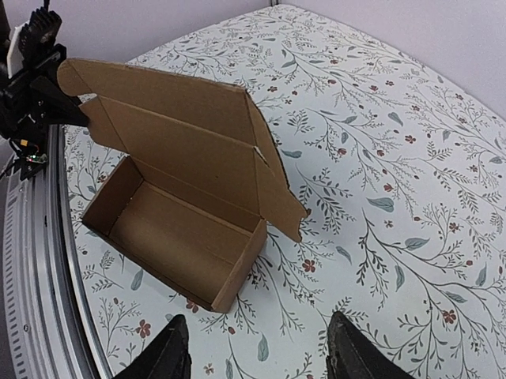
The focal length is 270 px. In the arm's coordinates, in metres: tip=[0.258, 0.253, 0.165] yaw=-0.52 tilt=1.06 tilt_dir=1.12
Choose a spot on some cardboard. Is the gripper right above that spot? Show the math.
Cardboard: at (185, 205)
Where the gripper would land: (277, 343)
Offset right in the image ~ -0.100 m
Offset up in the image ~ 0.154 m
Image right, in the arm's axes = (cos(yaw), sin(yaw)) = (cos(-0.52), sin(-0.52)) = (0.868, -0.497)
Image up, in the arm's axes = (-sin(yaw), cos(yaw)) = (0.497, 0.868)
Move = offset right * image right + offset up * image up = -0.100 * (0.868, -0.497) + 0.154 * (0.497, 0.868) = (-0.010, 0.183) m
New position = tip + move = (0.258, 0.253) + (-0.010, 0.183) = (0.248, 0.436) m
Distance to move = sqrt((-0.010)**2 + 0.183**2) = 0.183 m
Lined up (within 0.02 m)? 0.183 >= 0.02, so no
